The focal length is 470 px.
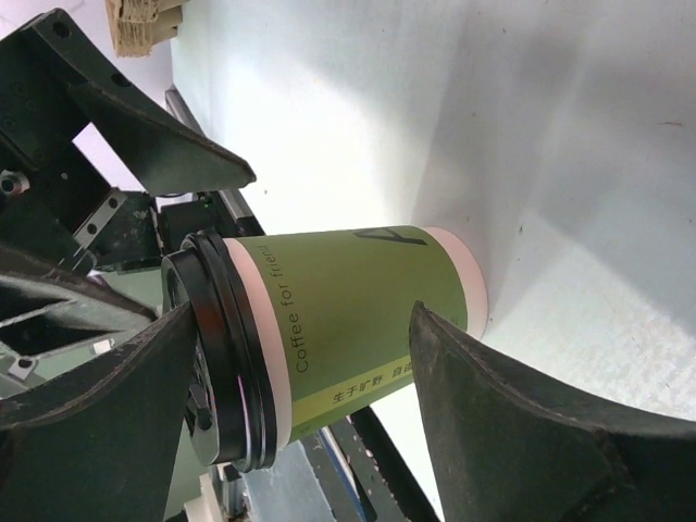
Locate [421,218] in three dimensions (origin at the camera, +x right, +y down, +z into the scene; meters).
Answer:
(0.034, -0.020, 0.227)

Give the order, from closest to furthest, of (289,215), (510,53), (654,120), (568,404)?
(568,404)
(654,120)
(510,53)
(289,215)

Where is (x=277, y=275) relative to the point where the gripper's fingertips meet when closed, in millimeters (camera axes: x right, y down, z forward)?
(-8, -12, 2)

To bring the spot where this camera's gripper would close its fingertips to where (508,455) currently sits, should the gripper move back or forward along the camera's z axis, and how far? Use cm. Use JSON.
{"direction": "back", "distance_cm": 7.0}

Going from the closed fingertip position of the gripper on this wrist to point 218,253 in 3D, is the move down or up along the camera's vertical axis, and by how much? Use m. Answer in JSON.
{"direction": "up", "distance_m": 0.019}

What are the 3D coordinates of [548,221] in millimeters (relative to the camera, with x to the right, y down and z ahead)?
(68, -14, 166)

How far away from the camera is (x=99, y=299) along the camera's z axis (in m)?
0.17

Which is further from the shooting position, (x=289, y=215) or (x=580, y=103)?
(x=289, y=215)

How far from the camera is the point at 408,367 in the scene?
17.1 cm

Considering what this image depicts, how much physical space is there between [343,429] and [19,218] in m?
0.26

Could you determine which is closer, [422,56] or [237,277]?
[237,277]

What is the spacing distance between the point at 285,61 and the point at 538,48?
21.1cm

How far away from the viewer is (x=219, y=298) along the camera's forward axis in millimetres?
138

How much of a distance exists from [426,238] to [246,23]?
0.28 meters

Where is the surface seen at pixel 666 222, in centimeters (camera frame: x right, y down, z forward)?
(8.6, -1.0, 13.4)

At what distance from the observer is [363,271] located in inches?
6.62

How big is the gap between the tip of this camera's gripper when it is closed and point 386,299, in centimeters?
3.3

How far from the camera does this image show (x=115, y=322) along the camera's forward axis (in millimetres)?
177

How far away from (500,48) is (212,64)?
1.293 feet

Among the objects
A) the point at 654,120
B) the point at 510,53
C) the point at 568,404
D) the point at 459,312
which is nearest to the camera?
the point at 568,404

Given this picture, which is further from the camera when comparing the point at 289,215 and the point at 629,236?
the point at 289,215

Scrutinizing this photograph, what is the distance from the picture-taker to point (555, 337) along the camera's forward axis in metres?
0.17

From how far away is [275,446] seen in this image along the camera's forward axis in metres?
0.14

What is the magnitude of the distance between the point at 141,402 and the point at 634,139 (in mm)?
144

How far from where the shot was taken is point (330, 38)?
0.878 ft

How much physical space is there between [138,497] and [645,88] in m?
0.16

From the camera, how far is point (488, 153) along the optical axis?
0.18m
